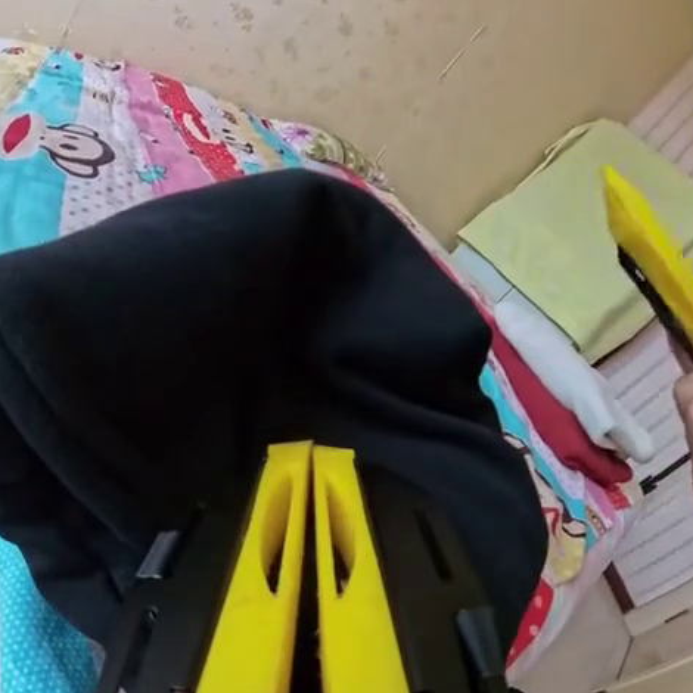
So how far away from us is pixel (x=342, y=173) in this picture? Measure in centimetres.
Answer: 112.7 centimetres or so.
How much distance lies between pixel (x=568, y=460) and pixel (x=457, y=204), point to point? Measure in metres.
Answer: 1.388 metres or so.
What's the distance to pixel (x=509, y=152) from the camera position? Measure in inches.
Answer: Pixel (x=509, y=152) sits about 62.8 inches away.
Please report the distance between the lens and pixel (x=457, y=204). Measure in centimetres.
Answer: Around 168.0 centimetres.
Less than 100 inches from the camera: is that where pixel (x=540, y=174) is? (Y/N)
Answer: Y.
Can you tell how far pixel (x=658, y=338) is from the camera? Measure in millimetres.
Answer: Maybe 1466 millimetres.
